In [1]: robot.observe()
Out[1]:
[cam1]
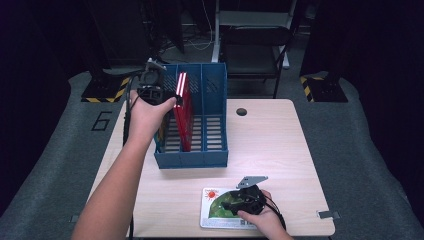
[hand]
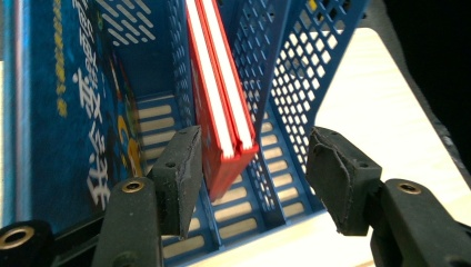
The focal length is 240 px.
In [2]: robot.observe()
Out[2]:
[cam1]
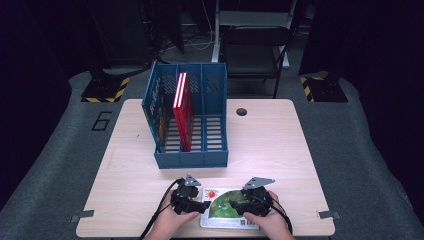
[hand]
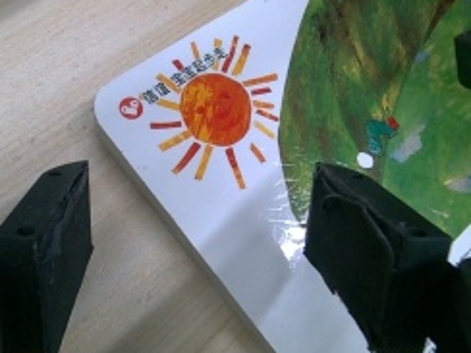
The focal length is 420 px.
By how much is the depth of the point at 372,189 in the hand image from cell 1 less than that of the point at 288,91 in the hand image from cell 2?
2.4 in
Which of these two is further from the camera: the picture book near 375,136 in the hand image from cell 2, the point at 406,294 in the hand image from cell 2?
The picture book near 375,136 in the hand image from cell 2
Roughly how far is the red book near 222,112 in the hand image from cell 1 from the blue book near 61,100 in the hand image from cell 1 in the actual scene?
About 3.4 in
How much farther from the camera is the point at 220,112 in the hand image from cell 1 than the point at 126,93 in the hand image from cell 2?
1.7 in
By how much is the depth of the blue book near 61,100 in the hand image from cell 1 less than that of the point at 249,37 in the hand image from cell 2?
1.2 in
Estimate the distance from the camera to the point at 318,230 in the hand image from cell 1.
About 14.9 in
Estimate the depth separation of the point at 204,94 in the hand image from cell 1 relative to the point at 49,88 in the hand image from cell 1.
About 2.8 in
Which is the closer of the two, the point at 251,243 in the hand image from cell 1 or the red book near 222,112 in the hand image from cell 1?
The red book near 222,112 in the hand image from cell 1
